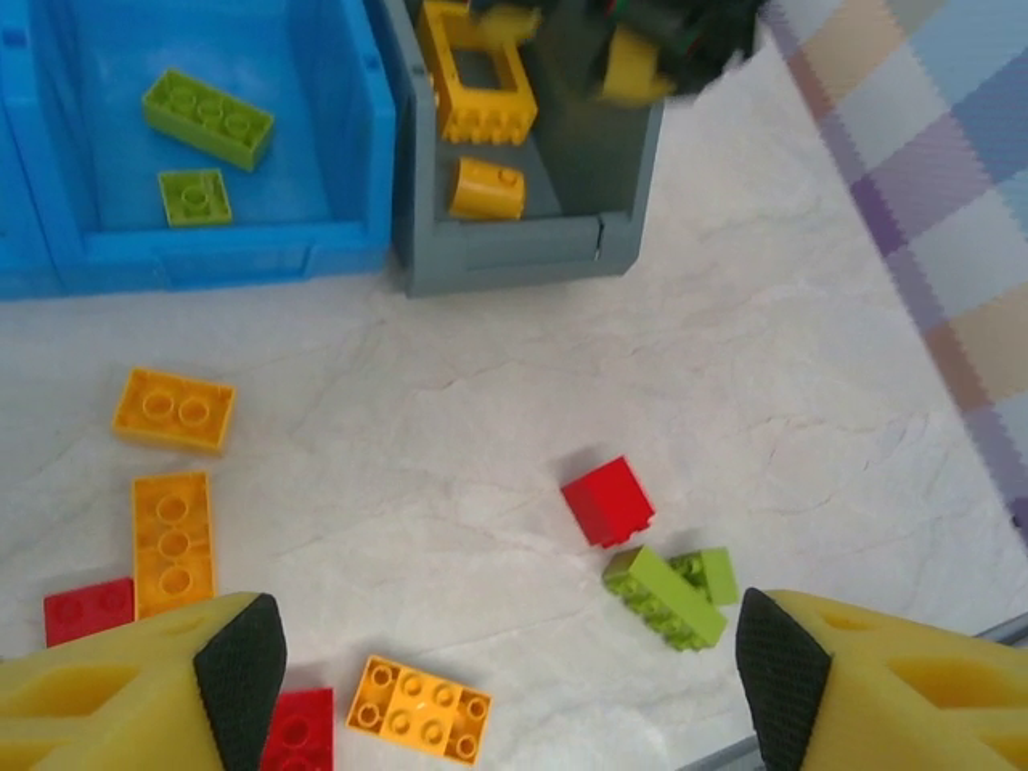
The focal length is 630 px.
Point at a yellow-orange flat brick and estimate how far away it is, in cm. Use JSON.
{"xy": [420, 709], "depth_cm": 28.7}
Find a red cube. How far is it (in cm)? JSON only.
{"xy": [607, 500], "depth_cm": 35.0}
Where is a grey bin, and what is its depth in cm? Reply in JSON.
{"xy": [522, 252], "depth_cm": 36.7}
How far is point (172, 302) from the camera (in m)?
0.337
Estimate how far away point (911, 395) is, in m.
0.522
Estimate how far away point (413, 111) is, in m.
0.302
